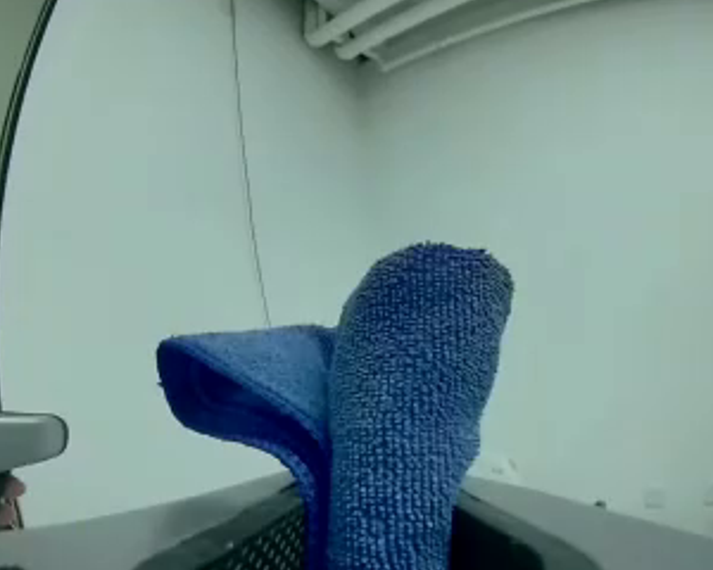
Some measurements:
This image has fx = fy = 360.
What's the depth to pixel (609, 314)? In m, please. 1.244
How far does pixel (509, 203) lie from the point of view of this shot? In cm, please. 151.5
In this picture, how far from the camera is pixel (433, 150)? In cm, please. 175.0
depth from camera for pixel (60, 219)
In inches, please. 30.6
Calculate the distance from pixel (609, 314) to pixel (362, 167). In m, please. 1.430
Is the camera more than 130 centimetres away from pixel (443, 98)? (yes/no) yes
